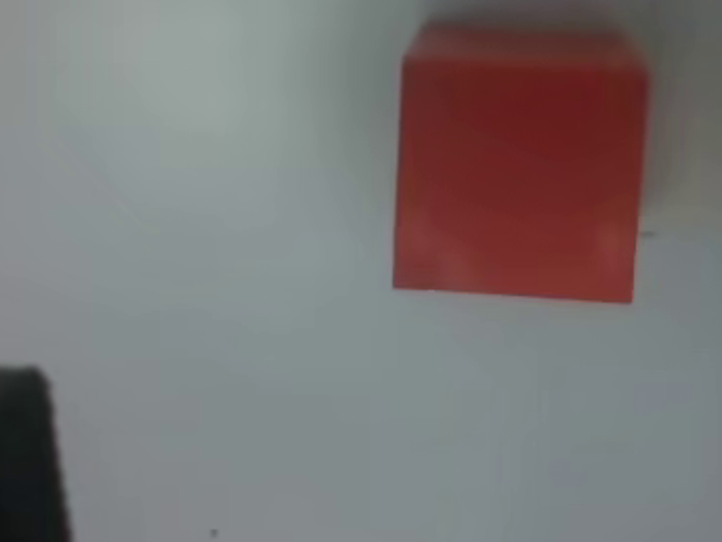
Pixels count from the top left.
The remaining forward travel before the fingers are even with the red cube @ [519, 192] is 0.077 metres.
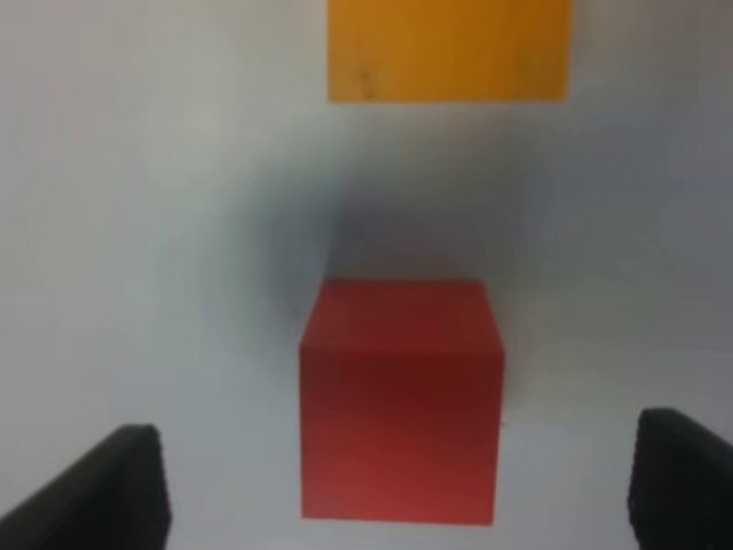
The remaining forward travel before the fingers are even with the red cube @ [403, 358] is 0.009 metres.
